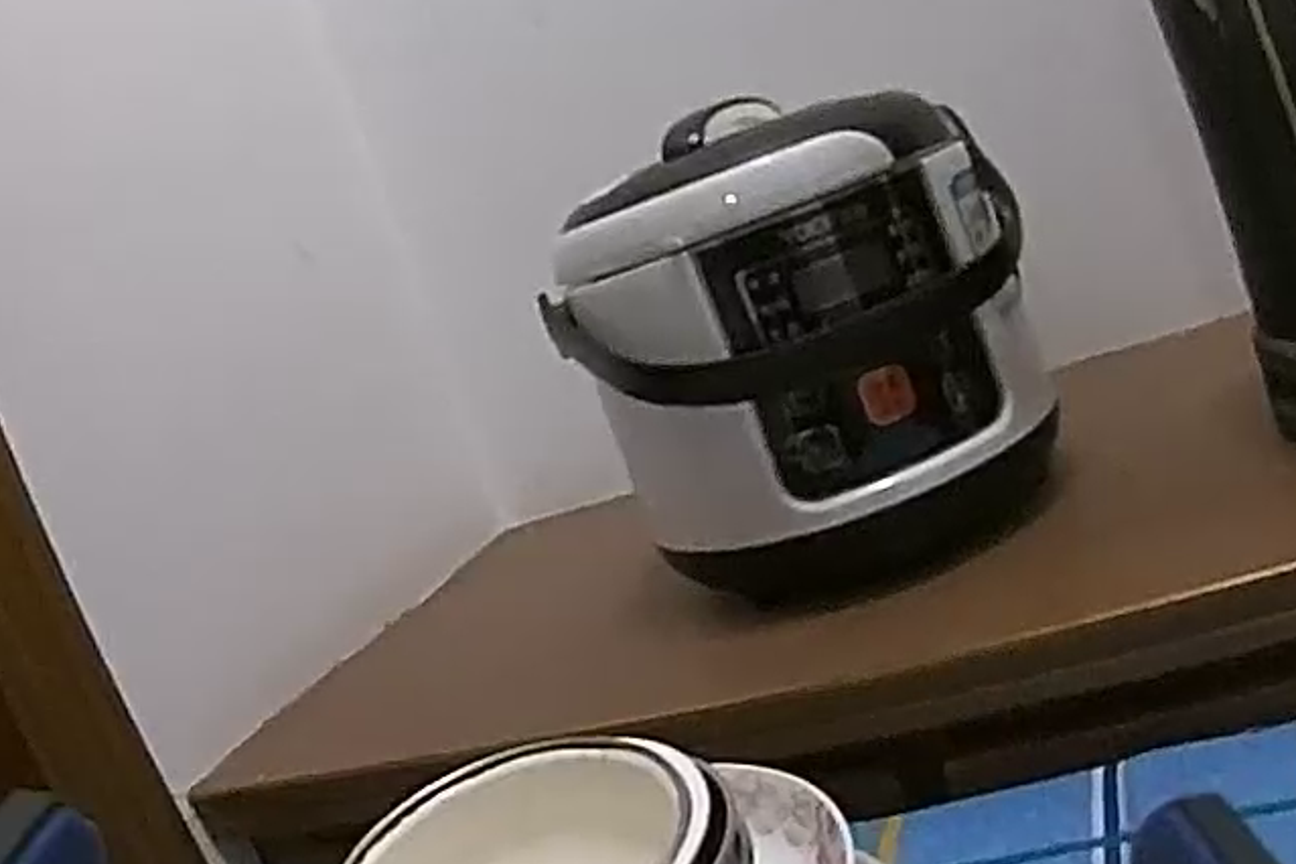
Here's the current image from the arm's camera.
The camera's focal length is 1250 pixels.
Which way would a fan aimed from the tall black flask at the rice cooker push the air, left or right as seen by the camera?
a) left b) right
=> a
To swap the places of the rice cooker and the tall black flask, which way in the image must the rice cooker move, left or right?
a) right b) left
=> a
